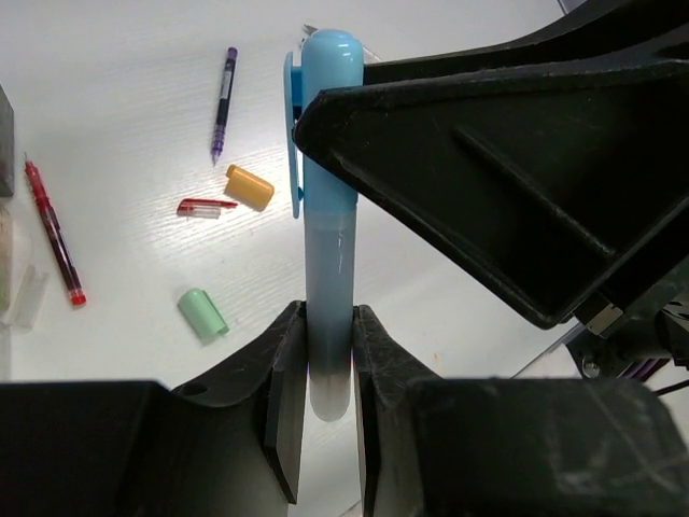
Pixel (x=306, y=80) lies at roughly 3.8 in from the camera.
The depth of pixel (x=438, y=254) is 18.2 in.
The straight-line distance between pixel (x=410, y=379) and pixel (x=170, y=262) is 12.2 in.
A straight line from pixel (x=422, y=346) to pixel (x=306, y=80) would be 14.4 in long.
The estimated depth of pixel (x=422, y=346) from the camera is 16.9 in.
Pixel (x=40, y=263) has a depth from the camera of 12.1 in.
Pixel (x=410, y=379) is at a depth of 3.2 in.
